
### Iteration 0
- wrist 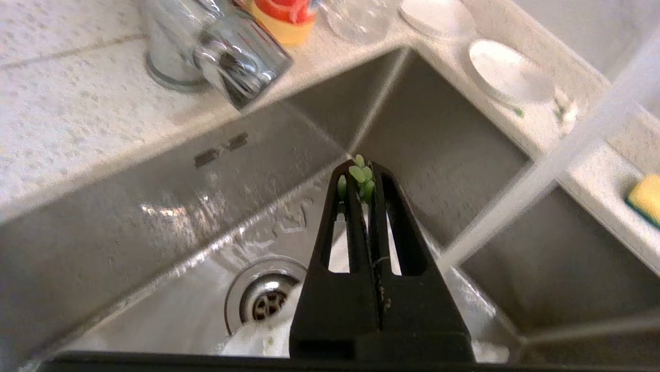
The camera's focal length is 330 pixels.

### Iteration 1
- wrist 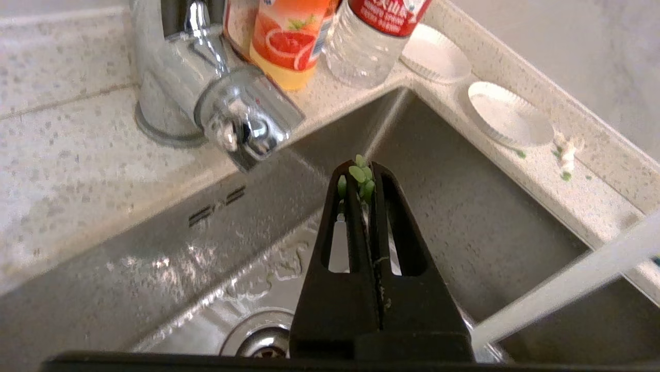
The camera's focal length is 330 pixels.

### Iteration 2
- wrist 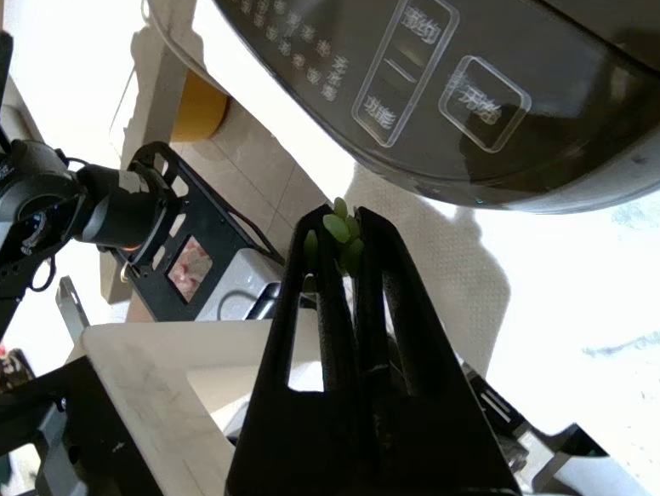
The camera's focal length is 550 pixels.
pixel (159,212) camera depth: 22.1 in
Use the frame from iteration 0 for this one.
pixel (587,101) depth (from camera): 17.2 in
